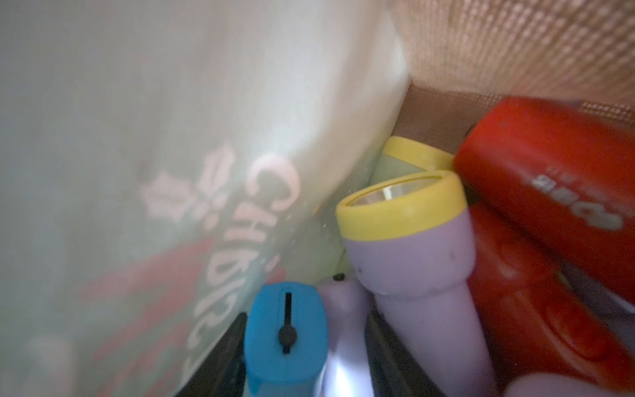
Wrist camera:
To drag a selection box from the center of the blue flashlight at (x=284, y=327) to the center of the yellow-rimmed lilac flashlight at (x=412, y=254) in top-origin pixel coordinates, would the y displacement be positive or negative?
negative

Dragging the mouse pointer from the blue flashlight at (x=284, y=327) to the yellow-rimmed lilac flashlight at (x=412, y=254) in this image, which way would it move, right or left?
right

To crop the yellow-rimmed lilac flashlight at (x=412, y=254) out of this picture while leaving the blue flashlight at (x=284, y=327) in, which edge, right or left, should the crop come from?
right

